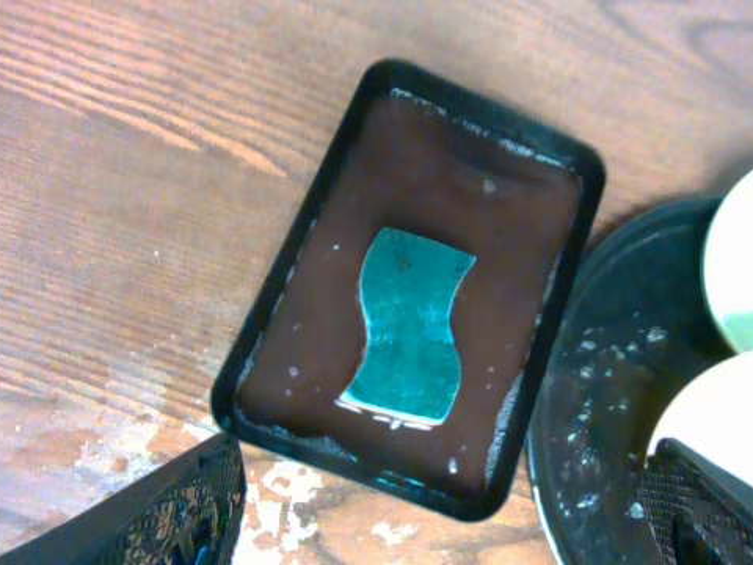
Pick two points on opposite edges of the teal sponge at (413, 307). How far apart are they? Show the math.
Actual span ~ 12.4 cm
Edge pixels: (395, 418), (425, 238)
Span in pixels = sqrt((425 - 395)**2 + (418 - 238)**2) = 182 px
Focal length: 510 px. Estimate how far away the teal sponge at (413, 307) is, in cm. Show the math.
Depth = focal length * actual span / span in pixels = 510 * 12.4 / 182 = 34.7 cm
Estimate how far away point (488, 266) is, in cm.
37.1
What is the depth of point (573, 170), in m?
0.396
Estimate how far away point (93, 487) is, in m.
0.302
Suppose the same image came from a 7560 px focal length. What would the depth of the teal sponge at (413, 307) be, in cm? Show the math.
Depth = focal length * actual span / span in pixels = 7560 * 12.4 / 182 = 515.1 cm
